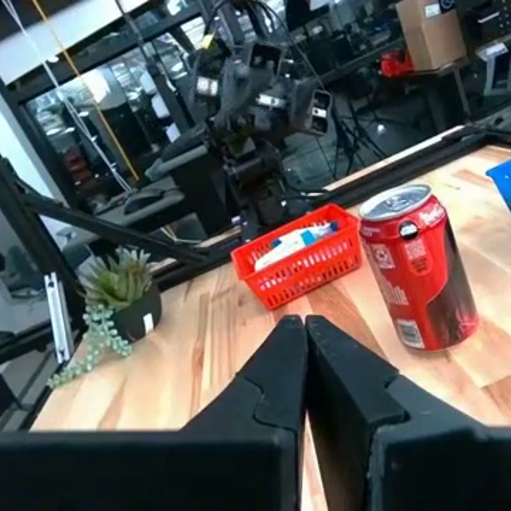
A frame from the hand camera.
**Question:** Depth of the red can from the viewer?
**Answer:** 31.7 cm.

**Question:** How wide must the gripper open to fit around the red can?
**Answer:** 6.1 cm.

